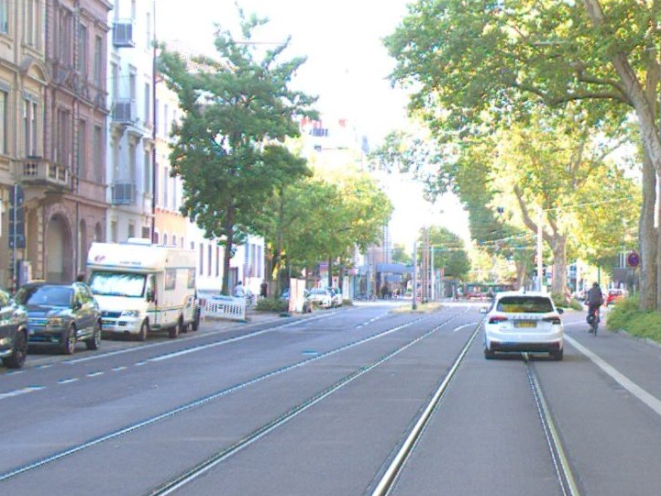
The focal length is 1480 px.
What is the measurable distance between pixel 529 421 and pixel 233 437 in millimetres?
3710

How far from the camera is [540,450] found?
1388 cm

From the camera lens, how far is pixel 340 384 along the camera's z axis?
77.5 feet

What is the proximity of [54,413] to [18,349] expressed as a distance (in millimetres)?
12890

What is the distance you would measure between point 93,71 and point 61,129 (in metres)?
5.73

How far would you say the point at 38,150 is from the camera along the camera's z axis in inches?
2182

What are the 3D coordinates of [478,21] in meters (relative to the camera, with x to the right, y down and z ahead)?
(5.43, -8.00, 54.74)

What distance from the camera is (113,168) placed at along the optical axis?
68.3m

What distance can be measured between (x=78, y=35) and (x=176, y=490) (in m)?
51.2

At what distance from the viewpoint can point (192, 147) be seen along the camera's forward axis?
236 feet

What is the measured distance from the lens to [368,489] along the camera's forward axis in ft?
37.4

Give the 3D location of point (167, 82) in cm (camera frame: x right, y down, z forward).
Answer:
(-809, -795, 7674)

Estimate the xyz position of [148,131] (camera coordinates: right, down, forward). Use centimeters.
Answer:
(-872, -540, 7440)

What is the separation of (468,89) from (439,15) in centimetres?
526

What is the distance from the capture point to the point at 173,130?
225 ft

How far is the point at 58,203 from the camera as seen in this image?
55.6 metres

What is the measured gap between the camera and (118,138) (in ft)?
224

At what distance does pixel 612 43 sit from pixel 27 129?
2291 centimetres
